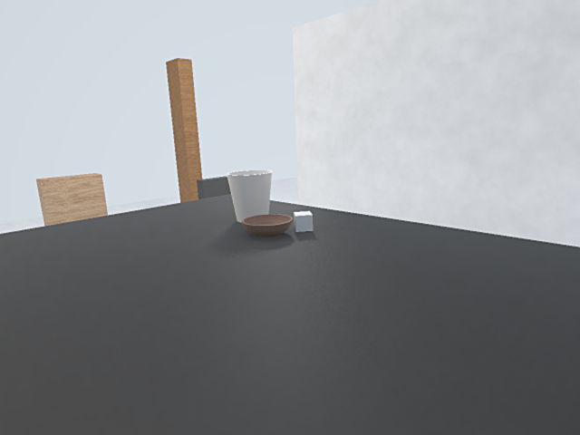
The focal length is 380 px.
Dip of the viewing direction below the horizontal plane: 13 degrees
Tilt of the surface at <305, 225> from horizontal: 90 degrees
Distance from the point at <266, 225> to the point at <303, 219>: 7.0 cm
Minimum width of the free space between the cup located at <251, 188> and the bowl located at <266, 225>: 4.4 cm
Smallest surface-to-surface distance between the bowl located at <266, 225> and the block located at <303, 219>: 0.5 cm
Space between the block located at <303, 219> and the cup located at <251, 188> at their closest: 8.2 cm
